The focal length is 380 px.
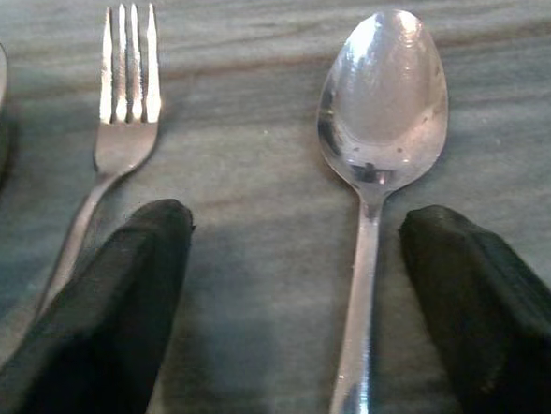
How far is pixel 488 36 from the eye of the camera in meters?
0.153

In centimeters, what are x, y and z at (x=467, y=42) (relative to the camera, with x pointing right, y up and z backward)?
(7.8, 6.7, -15.2)

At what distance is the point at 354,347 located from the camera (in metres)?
0.090

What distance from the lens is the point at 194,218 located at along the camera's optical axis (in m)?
0.116

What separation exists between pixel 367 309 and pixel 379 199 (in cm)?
3.3

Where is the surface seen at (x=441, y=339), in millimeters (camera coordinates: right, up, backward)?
(36, -29, -83)

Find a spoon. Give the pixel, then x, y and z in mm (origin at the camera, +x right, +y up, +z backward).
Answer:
(380, 119), at (33, 27, -117)

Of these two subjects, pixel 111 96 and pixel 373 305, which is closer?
pixel 373 305

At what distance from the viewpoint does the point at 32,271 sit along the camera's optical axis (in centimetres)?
11.1

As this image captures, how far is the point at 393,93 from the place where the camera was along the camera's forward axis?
0.388 ft

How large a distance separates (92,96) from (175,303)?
0.356ft

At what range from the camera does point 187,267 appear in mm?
107

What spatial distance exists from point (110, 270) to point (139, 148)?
75 millimetres

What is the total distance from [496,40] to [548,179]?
71 millimetres

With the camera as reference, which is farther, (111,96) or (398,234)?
(111,96)

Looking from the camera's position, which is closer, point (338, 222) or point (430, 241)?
point (430, 241)

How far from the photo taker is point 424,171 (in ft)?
0.369

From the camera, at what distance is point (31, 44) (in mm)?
187
